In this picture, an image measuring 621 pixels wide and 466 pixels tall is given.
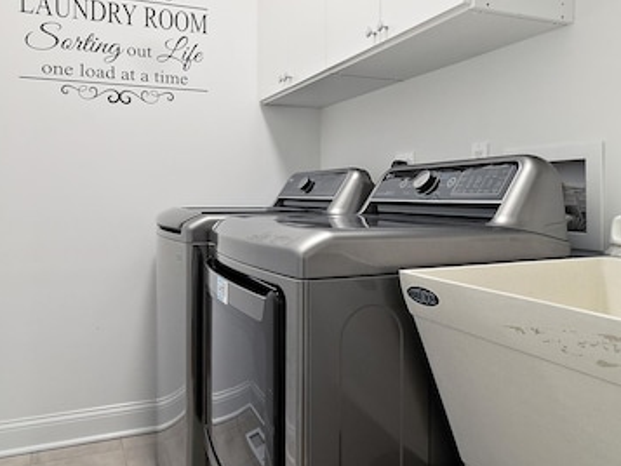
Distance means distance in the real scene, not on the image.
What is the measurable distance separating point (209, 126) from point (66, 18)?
787 millimetres

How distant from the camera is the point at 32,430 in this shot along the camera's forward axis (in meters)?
2.13

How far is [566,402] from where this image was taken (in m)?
0.71

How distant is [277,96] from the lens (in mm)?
2309

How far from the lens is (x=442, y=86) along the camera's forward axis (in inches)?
72.2

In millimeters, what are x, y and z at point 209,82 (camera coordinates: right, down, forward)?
(-504, -746, 2382)

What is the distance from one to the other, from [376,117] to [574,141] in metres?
0.97

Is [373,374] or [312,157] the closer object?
[373,374]

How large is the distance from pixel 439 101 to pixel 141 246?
4.78ft

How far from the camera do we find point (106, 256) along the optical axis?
7.35 ft

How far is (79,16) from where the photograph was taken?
2.11 meters

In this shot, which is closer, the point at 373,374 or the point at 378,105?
the point at 373,374

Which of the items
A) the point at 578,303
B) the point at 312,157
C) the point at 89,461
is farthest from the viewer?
the point at 312,157

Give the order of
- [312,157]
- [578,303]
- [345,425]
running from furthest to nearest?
[312,157]
[578,303]
[345,425]

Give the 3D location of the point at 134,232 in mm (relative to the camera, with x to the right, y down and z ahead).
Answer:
(-833, -8, 2289)

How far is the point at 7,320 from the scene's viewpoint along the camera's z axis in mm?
2078

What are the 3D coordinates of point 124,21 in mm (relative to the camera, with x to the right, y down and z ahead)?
(-869, -983, 2195)

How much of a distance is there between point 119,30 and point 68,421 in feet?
5.86

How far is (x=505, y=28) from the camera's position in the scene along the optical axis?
141 centimetres

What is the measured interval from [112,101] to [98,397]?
136 cm

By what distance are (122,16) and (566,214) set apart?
78.5 inches

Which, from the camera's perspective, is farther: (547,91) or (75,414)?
(75,414)

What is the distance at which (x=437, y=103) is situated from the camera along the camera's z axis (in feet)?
6.12
